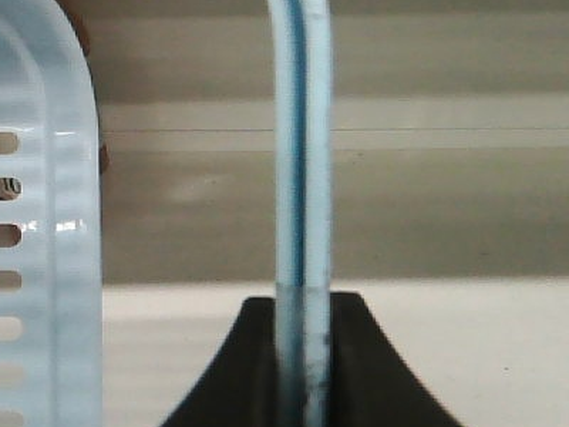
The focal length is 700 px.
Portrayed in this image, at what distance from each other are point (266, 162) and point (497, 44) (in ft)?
0.747

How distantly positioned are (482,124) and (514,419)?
12.89 inches

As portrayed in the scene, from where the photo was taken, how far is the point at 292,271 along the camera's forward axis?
0.105 metres

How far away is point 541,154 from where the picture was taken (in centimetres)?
63.1

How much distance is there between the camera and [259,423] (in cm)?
8.3

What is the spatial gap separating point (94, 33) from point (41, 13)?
0.453 m

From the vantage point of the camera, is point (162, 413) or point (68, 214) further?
point (162, 413)

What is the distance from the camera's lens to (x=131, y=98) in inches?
24.39

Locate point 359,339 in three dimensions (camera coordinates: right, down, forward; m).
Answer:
(0.011, 0.018, 0.103)

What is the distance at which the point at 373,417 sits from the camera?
0.283 ft

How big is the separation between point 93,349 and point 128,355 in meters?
0.190

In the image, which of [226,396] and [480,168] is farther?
[480,168]

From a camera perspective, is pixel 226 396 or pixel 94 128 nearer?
pixel 226 396

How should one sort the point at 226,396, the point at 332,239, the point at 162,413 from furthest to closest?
1. the point at 332,239
2. the point at 162,413
3. the point at 226,396

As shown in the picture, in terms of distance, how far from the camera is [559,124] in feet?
2.085

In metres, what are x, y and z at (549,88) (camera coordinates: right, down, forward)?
(0.238, -0.112, 0.619)

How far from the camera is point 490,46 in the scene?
1.973 feet

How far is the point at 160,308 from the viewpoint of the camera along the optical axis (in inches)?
18.06

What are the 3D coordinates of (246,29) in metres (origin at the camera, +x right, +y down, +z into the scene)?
(-0.031, -0.154, 0.578)

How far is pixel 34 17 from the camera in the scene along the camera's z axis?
21.1 cm

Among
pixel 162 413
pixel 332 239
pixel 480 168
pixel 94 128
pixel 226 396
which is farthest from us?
pixel 480 168

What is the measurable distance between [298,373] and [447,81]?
560 millimetres

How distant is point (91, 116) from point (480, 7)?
17.58 inches
